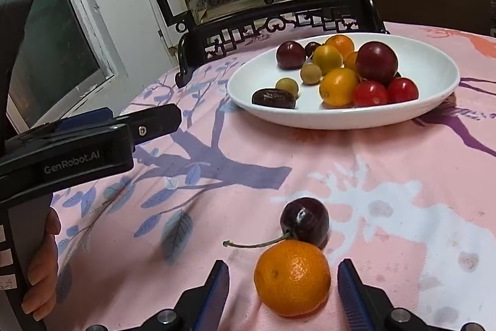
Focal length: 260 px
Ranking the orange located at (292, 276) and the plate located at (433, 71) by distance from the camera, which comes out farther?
plate
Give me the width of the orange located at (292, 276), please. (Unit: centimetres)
3.6
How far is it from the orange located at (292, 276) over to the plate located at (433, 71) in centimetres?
27.2
